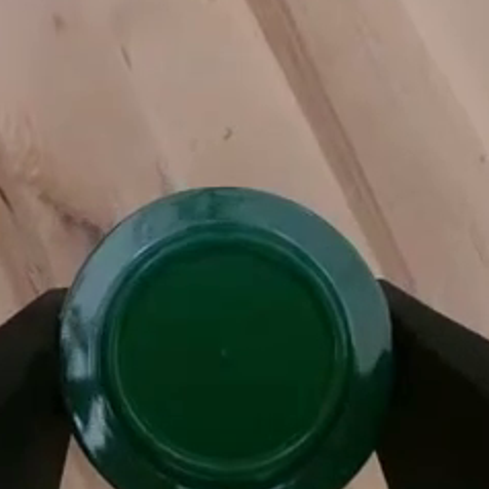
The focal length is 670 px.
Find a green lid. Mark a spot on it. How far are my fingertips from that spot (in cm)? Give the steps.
Where the fingertips would meet: pixel (221, 318), depth ≈ 11.0 cm
Green lid: pixel (229, 327), depth ≈ 8.5 cm
Forward = object depth − fingertip depth = 8.5 − 11.0 = -2.5 cm
Right of the fingertips ≈ -0.1 cm
Down from the fingertips ≈ -0.3 cm
Total distance = √(forward² + right² + down²) = √((-2.5)² + (-0.1)² + (-0.3)²) = 2.5 cm
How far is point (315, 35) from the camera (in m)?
0.206
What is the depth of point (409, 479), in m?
0.083
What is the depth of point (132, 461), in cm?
8.5
